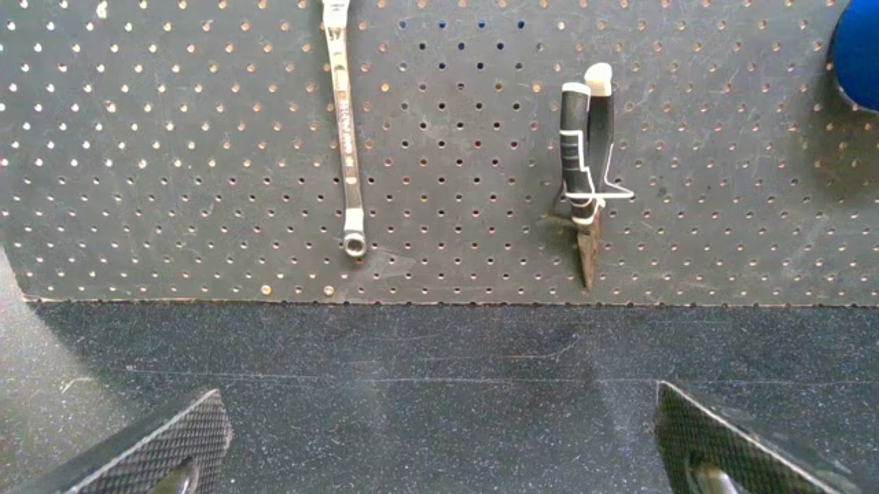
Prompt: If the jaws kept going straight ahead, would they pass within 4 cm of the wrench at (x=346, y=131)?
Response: Nope

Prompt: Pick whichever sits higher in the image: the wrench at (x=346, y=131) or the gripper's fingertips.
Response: The wrench at (x=346, y=131)

